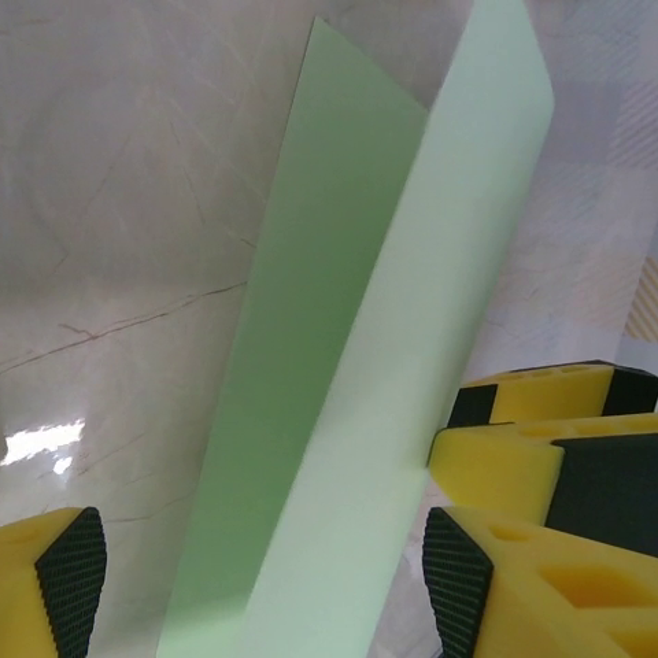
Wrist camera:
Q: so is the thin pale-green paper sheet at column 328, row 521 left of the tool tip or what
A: No
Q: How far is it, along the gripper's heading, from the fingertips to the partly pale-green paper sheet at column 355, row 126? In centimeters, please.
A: About 9 cm
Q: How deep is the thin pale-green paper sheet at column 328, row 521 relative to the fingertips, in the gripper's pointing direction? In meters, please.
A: About 0.03 m
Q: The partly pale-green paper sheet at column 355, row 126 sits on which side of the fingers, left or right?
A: Right
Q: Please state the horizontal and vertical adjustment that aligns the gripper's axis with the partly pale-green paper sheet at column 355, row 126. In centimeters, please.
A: 3 cm right, 6 cm up
